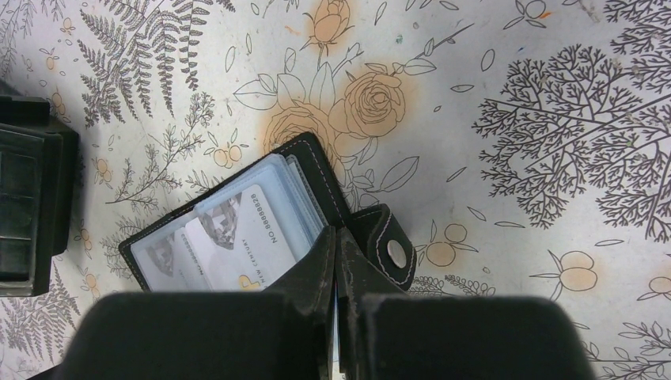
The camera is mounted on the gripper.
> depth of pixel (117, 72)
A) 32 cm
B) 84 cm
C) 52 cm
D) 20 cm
D) 20 cm
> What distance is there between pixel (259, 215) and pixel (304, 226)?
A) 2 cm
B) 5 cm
A) 2 cm
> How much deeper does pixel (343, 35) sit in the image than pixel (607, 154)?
3 cm.
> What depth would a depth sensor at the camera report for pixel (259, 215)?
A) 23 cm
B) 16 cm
B) 16 cm
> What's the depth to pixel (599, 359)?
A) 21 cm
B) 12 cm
B) 12 cm
